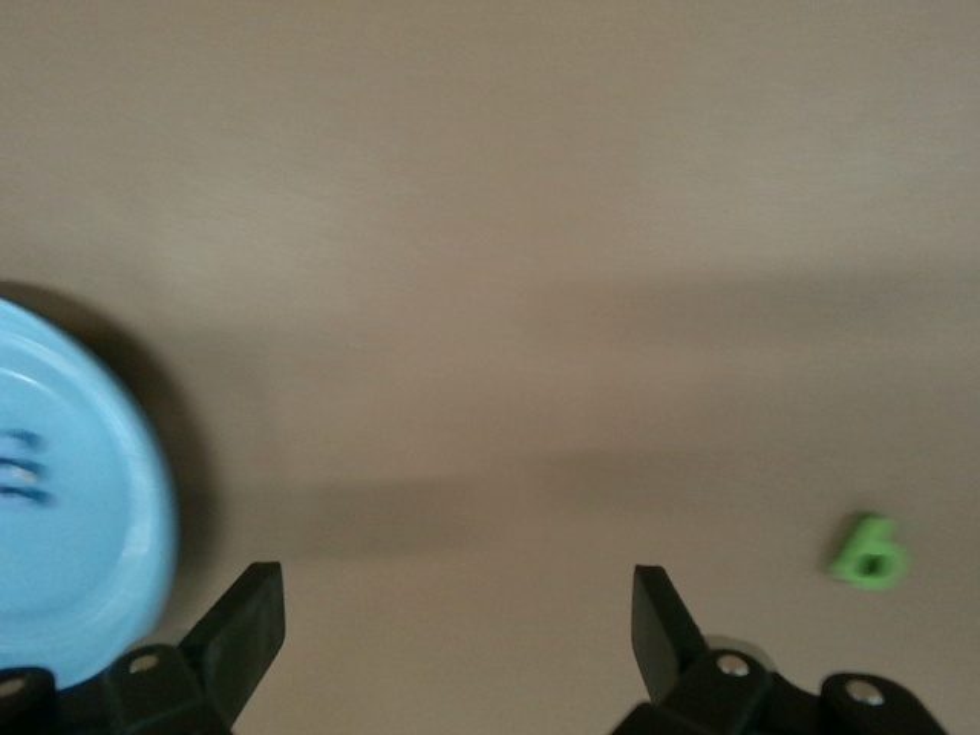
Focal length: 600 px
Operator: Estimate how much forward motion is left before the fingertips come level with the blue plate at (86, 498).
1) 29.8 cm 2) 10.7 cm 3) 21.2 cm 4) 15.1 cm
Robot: 2
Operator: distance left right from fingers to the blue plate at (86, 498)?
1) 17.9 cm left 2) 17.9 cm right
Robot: 1
